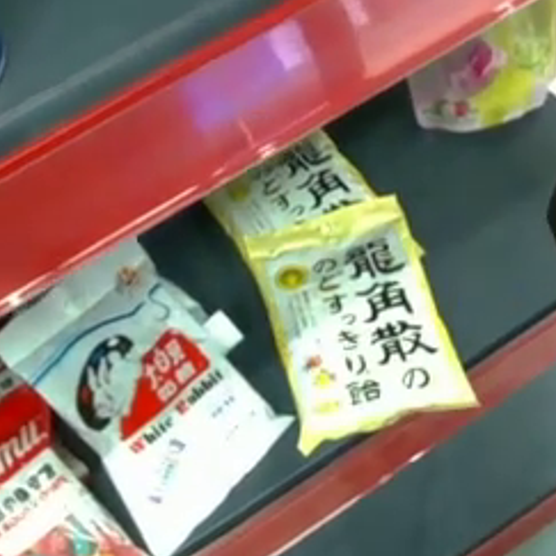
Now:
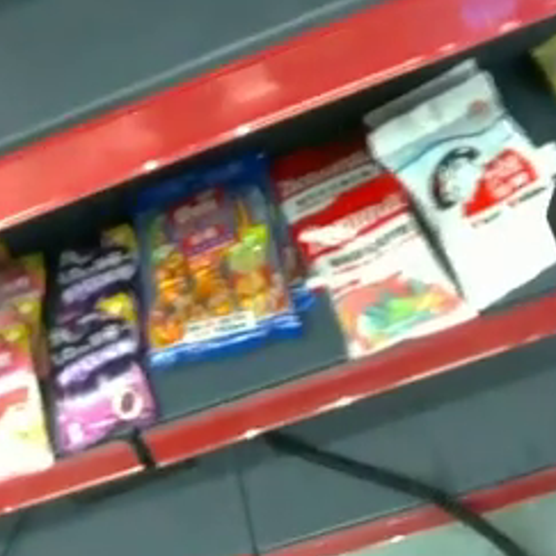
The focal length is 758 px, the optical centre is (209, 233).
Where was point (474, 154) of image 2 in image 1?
[127, 345]
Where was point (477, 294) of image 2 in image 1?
[156, 541]
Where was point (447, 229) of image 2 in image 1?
[108, 457]
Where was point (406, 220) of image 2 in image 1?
[50, 457]
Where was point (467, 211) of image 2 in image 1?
[127, 428]
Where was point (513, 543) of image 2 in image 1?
out of view
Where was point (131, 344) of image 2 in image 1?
out of view
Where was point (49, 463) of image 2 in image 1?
out of view
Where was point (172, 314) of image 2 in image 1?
out of view
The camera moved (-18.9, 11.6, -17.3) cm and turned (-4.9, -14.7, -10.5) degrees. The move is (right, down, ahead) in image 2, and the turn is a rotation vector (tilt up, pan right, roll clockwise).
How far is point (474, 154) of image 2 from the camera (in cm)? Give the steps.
Match in image 1: (127, 345)
Lens distortion: small
With the camera's turn undone = (127, 345) rotated by (4.9, 14.7, 10.5) degrees = (308, 281)
Shift in x = 308 - 474 = -166 px
Pixels from centre = 308 - 209 = 99 px
Depth = (focal length * move right - pixels from centre * move ahead) / shift = (758 * (-18.9) - 99 * (-17.3)) / (-166) = (-14326.2 - (-1712.7)) / (-166) = -12613.5 / (-166) = 76.0 cm
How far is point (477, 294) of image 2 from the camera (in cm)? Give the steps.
Match in image 1: (156, 541)
Lens distortion: small
With the camera's turn undone = (156, 541) rotated by (4.9, 14.7, 10.5) degrees = (301, 473)
Shift in y = 473 - 294 = 179 px
Pixels from centre = 473 - 233 = 240 px
Depth = (focal length * move down - pixels from centre * move ahead) / shift = (758 * 11.6 - 240 * (-17.3)) / 179 = (8792.8 - (-4152)) / 179 = 12944.8 / 179 = 72.3 cm
